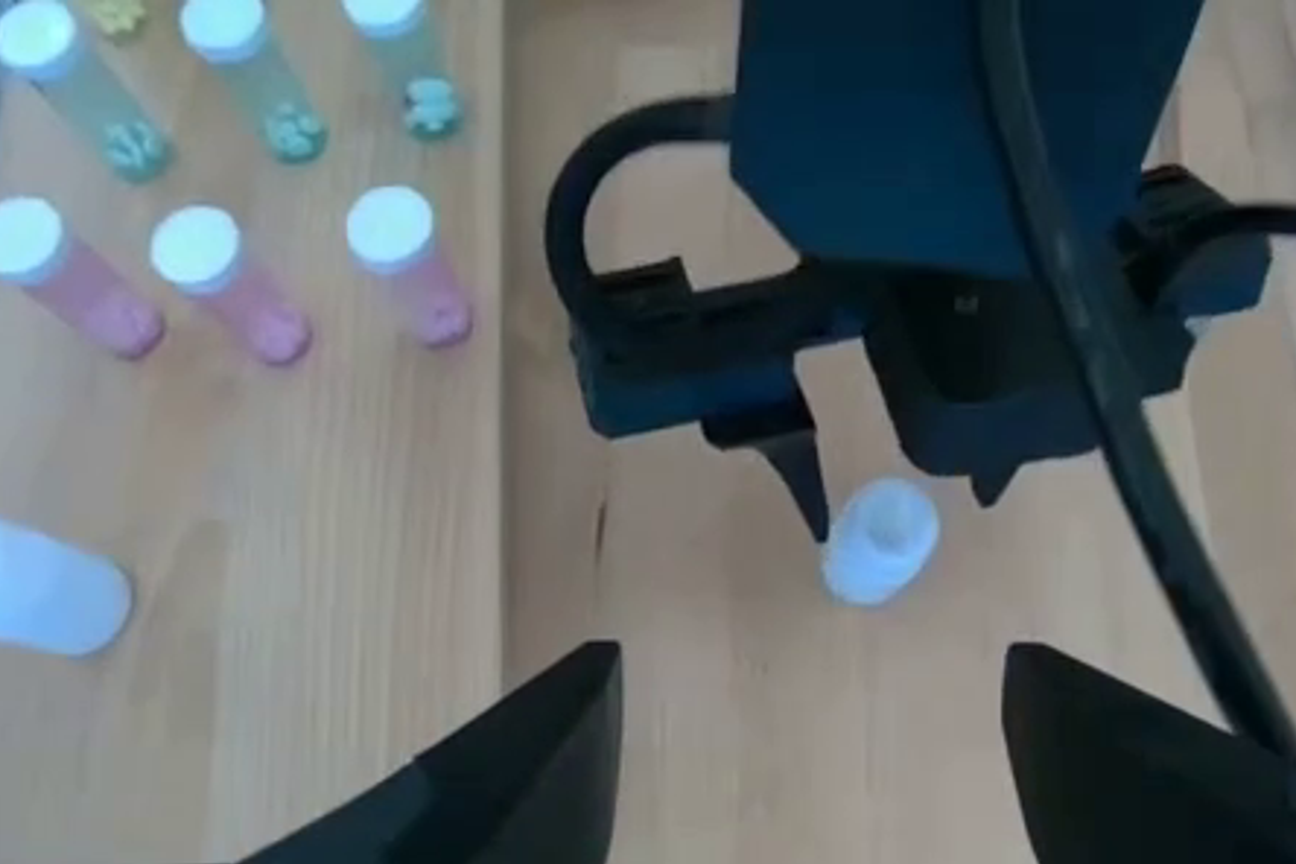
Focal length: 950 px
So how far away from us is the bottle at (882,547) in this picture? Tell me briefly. In camera coordinates, the bottle at (882,547) has a depth of 317 mm.
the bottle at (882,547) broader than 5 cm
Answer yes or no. no
